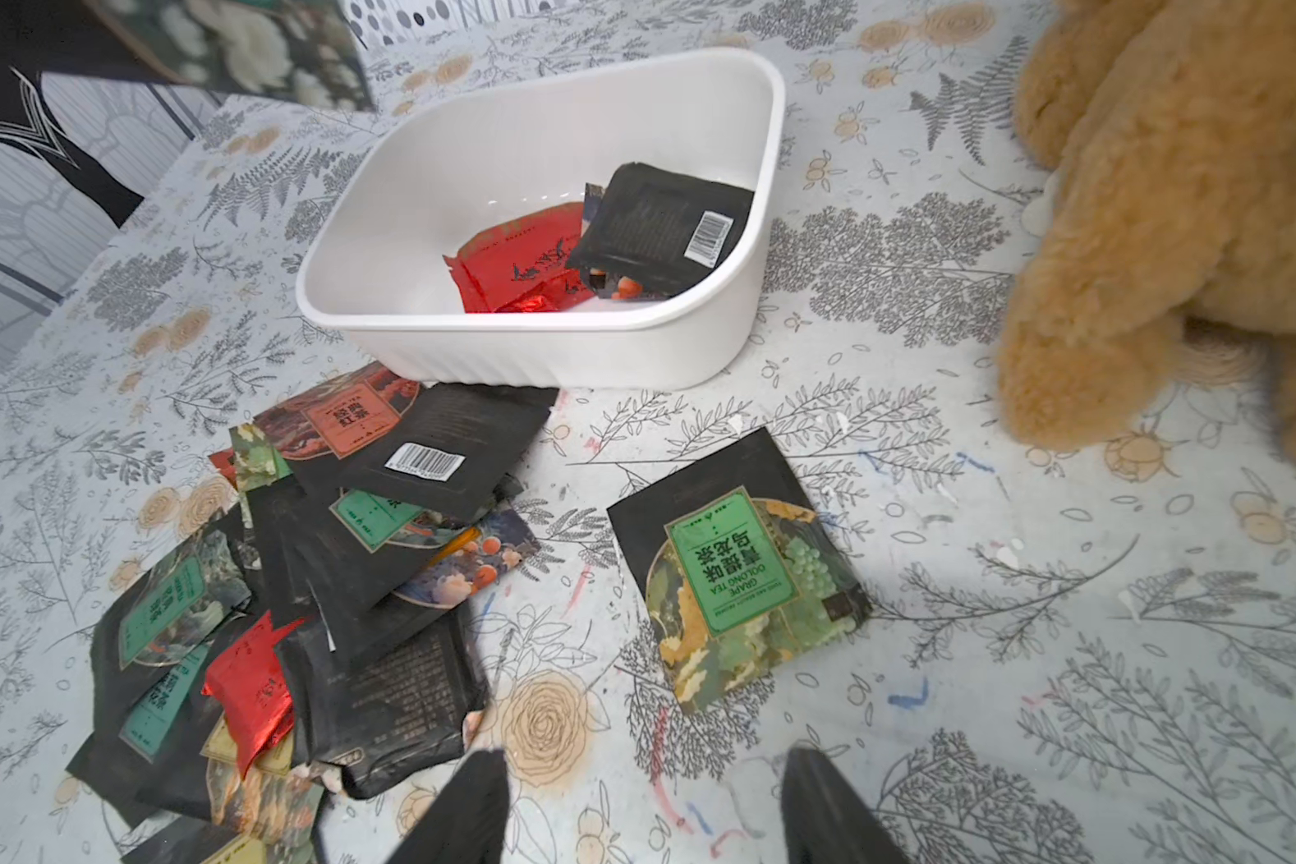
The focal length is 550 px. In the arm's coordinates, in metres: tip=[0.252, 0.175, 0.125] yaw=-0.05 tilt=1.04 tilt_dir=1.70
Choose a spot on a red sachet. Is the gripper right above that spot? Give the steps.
Red sachet: at (244, 682)
Going straight down, the gripper lands at: (742, 805)
Error right in the picture ≈ -0.204 m
Error up in the picture ≈ 0.042 m
Picture right, in the arm's axes = (cos(yaw), sin(yaw)) = (cos(-0.05), sin(-0.05)) = (0.999, -0.050)
Picture up, in the arm's axes = (-sin(yaw), cos(yaw)) = (0.050, 0.999)
Move = error right * picture right + error up * picture up = -0.204 * (0.999, -0.050) + 0.042 * (0.050, 0.999) = (-0.202, 0.052) m
New position = tip + move = (0.252, 0.175) + (-0.202, 0.052) = (0.050, 0.227) m
Distance to move = sqrt((-0.202)^2 + 0.052^2) = 0.209 m
Lined up (within 0.02 m)? 0.209 >= 0.02, so no
